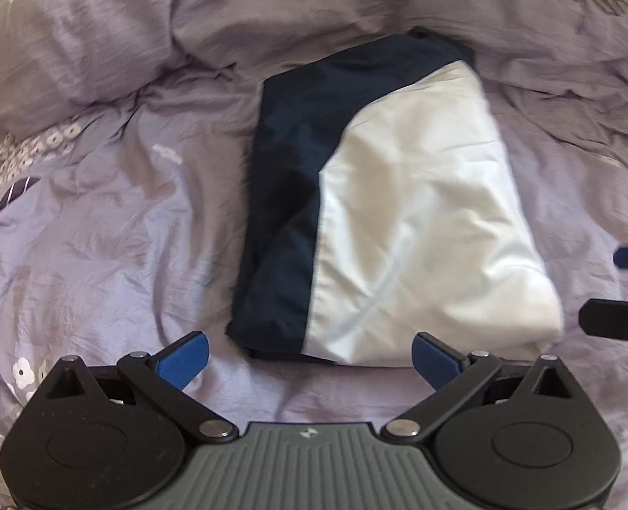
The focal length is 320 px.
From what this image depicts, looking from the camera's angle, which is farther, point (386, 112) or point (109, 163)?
point (109, 163)

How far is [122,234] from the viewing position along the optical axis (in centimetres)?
23.0

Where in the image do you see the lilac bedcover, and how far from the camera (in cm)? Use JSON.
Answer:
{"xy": [97, 247], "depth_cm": 22.0}

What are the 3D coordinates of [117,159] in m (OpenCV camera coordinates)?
(-0.221, -0.110, 0.298)

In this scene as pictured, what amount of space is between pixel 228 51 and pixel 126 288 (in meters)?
0.29

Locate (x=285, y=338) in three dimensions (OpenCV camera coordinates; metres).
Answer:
(-0.016, 0.048, 0.179)

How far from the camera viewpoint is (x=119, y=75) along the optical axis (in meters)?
0.28

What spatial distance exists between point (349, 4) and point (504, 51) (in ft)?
0.62

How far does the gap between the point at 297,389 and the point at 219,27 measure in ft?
1.19

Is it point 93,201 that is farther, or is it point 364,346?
point 93,201

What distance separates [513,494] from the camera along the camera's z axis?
1.40 inches

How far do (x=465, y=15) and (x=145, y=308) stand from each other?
1.355 feet

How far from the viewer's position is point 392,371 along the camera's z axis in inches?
7.50

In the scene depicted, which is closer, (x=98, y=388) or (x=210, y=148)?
(x=98, y=388)

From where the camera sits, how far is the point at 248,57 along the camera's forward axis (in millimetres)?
323

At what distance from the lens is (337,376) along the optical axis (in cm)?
19.2

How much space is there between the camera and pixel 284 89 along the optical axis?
245mm

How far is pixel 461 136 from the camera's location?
0.21 meters
